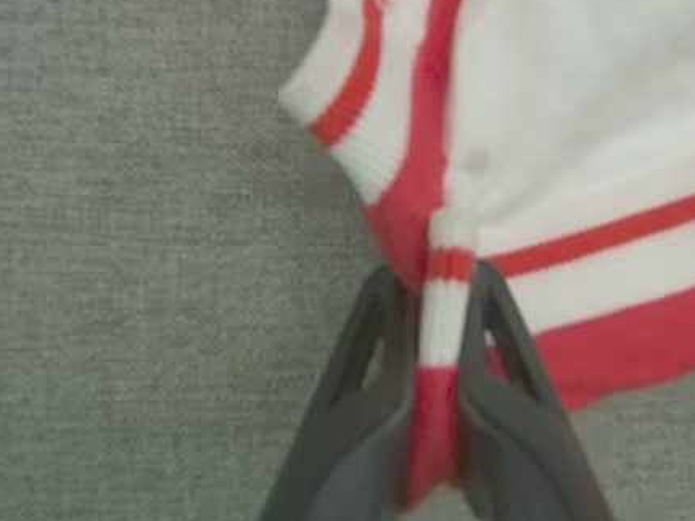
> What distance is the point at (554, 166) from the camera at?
Roughly 11.9 centimetres
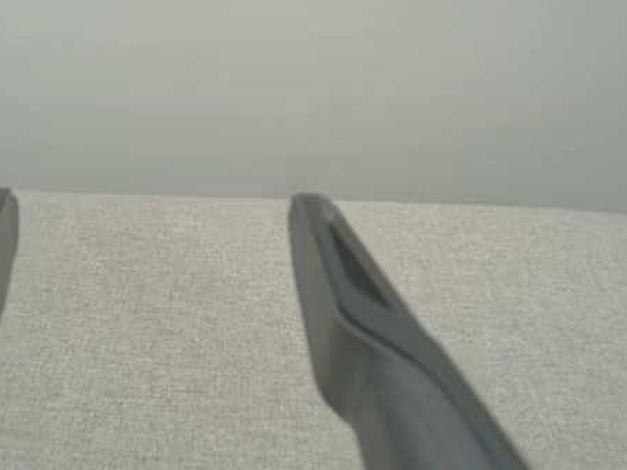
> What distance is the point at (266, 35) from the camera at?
Roughly 58.3 centimetres
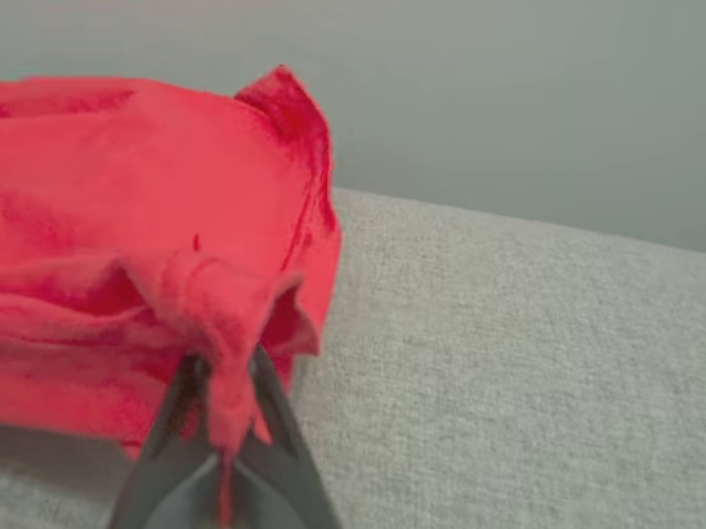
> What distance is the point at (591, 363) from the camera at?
Roughly 21.5 centimetres
